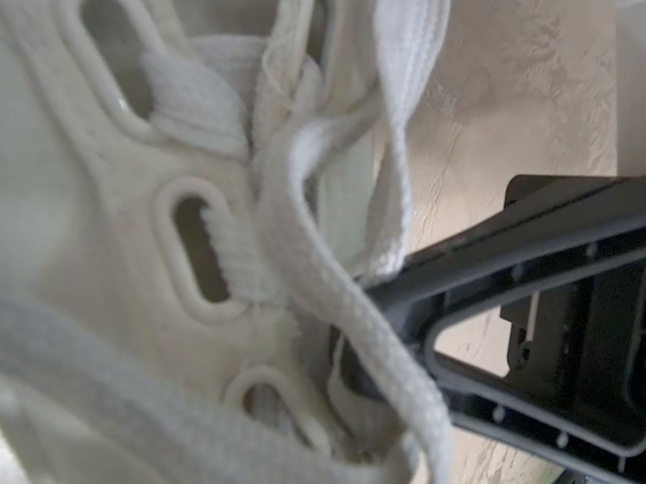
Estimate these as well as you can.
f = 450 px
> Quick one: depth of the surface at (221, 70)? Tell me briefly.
In this image, the depth of the surface at (221, 70) is roughly 8.3 centimeters.
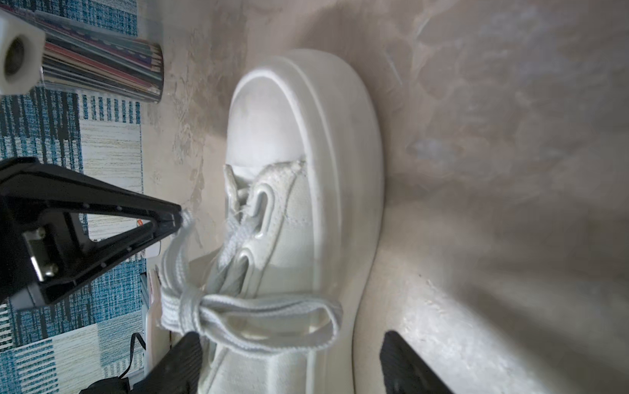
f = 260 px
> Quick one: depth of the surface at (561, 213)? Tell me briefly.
In this image, the depth of the surface at (561, 213) is roughly 8.8 centimeters.
